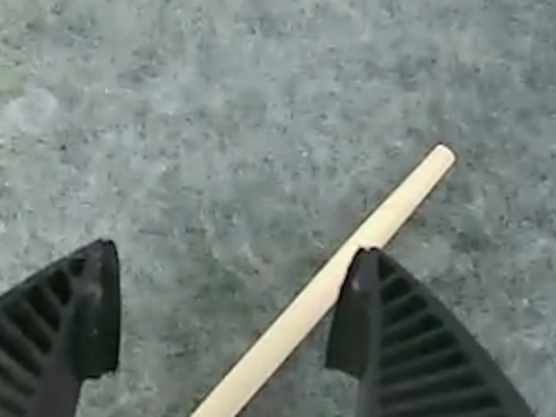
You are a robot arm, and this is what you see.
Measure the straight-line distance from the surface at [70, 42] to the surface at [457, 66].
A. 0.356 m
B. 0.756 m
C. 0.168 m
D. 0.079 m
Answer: D
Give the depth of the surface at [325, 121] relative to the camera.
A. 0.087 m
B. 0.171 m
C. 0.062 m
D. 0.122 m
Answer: B
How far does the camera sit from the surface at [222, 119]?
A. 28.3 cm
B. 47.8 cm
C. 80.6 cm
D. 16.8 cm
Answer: D
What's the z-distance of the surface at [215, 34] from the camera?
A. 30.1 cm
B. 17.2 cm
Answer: B
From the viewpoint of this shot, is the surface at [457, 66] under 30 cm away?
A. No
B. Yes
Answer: B
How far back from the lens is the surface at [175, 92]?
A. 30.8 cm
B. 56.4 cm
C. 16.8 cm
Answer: C
